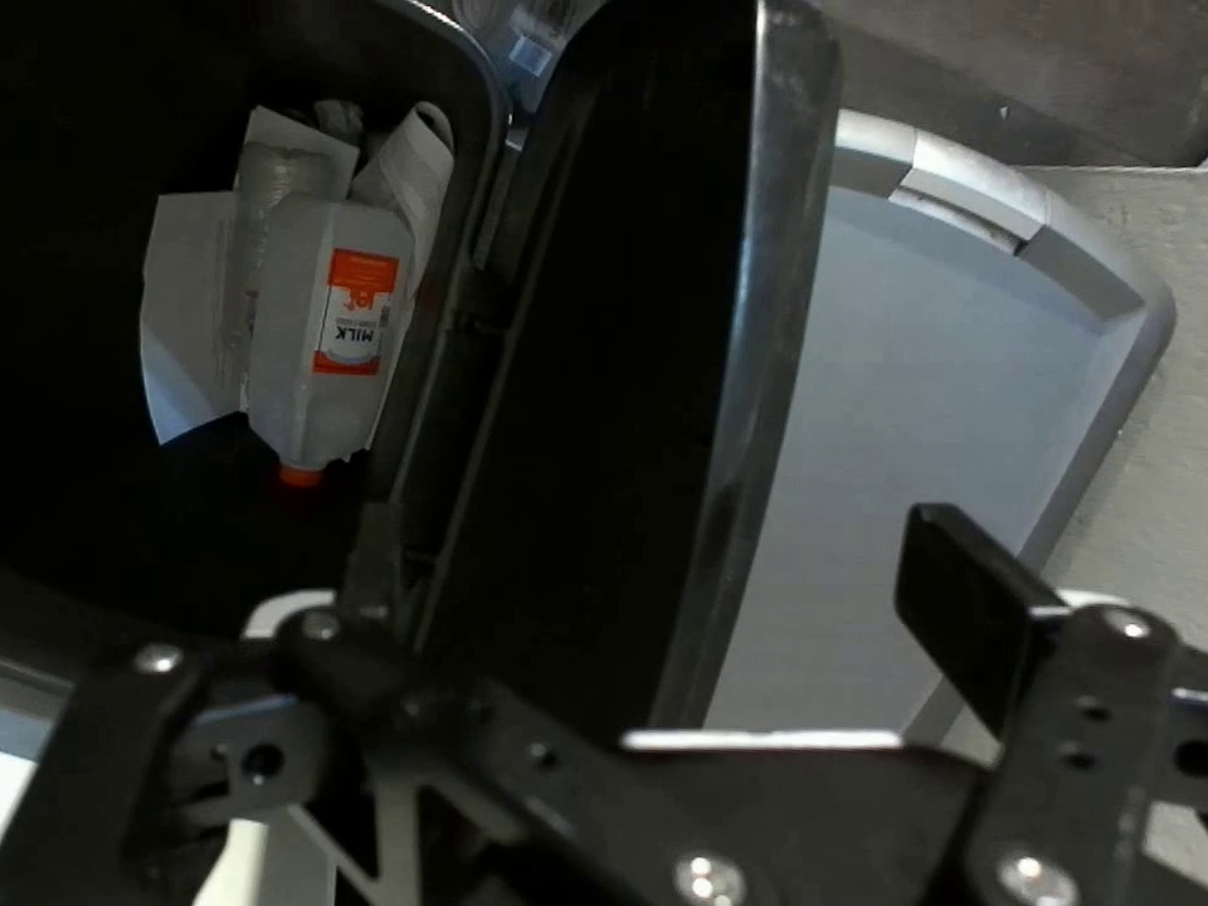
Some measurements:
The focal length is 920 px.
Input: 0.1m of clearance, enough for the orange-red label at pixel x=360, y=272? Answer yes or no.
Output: yes
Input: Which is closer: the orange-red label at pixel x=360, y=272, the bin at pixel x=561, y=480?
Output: the bin
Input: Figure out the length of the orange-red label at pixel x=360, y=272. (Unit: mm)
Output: Around 101mm long.
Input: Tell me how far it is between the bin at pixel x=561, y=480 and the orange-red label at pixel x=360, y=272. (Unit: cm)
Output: Looks like 43cm.
